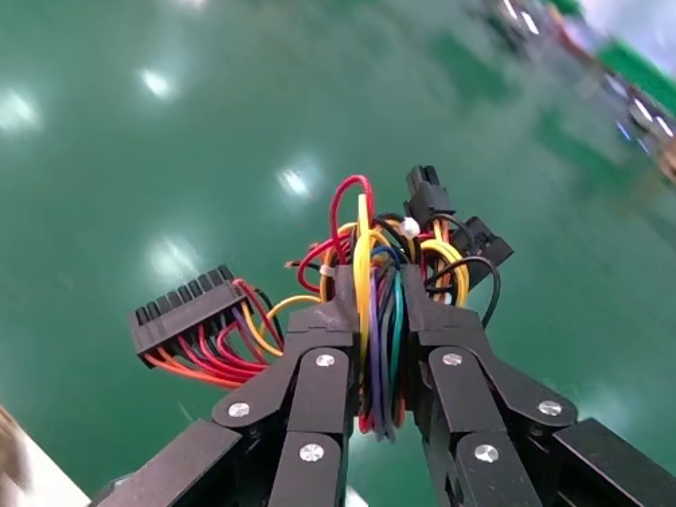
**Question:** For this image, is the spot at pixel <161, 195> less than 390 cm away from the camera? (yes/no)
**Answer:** yes

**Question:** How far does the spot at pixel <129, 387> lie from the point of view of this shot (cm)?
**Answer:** 133 cm

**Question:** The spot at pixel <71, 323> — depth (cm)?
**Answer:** 138 cm

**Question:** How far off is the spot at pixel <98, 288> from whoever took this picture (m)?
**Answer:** 1.47 m

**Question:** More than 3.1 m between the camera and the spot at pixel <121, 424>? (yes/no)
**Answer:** no

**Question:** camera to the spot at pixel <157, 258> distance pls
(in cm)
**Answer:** 161 cm

